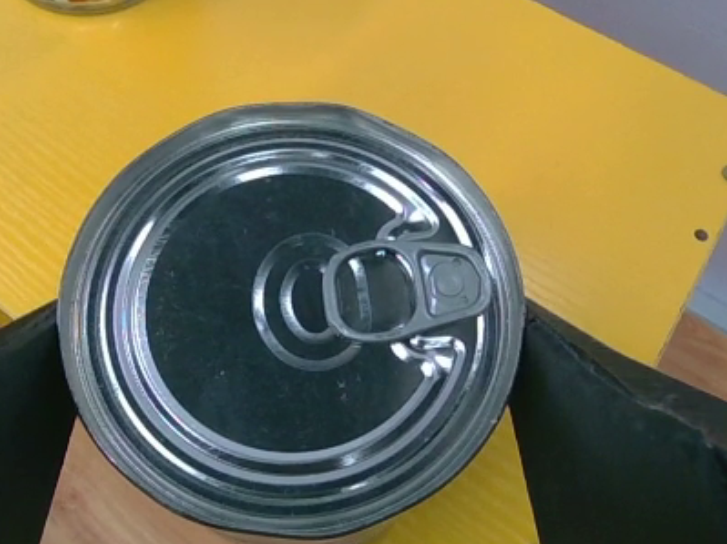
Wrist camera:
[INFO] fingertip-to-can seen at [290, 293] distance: 2.7cm
